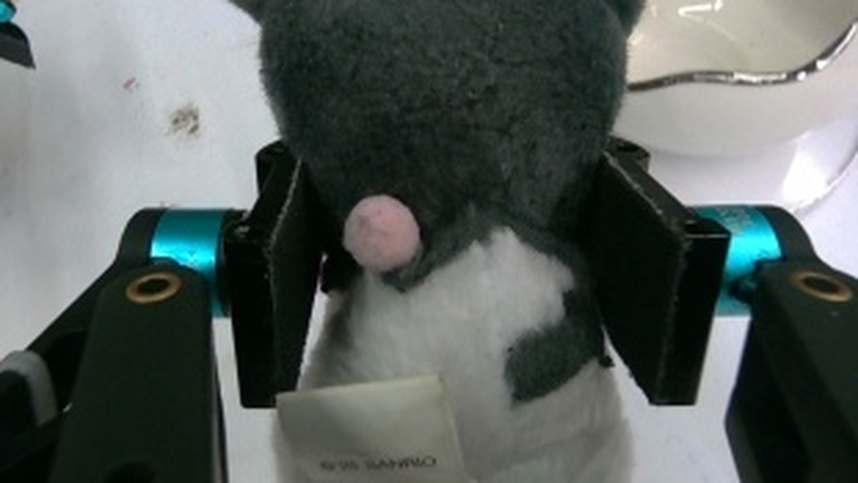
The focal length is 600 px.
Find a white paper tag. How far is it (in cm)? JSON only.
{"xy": [368, 431], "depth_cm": 7.4}
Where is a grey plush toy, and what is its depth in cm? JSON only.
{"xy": [445, 17], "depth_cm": 8.2}
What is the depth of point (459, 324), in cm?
8.2
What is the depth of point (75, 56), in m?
0.382
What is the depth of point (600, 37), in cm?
8.7
